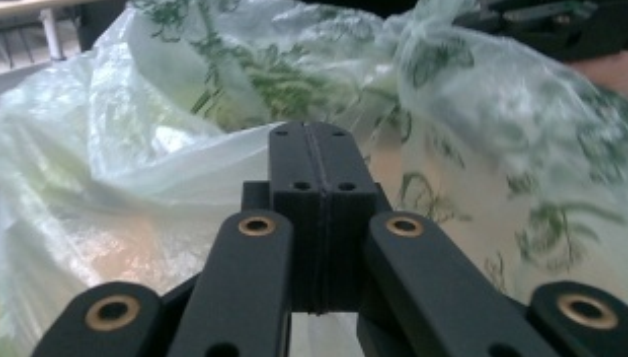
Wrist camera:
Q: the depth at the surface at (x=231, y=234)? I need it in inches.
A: about 2.9 inches
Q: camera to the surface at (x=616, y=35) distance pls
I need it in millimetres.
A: about 228 millimetres
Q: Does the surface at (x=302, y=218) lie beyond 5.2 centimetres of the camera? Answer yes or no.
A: yes
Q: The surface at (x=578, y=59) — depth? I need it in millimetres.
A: about 233 millimetres
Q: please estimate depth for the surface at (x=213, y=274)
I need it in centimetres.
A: about 6.4 centimetres
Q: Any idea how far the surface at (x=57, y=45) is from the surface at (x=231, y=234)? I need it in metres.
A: about 2.175 metres
